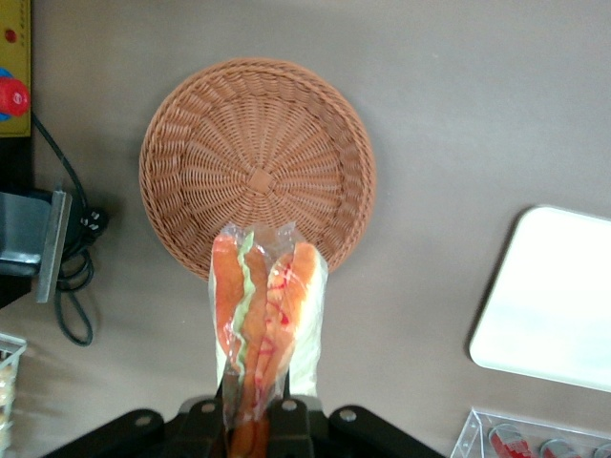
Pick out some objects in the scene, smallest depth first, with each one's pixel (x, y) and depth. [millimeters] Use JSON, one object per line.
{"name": "round wicker basket", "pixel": [242, 142], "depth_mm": 477}
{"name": "white rectangular tray", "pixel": [546, 314], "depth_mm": 561}
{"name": "clear plastic box", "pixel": [473, 442], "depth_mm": 629}

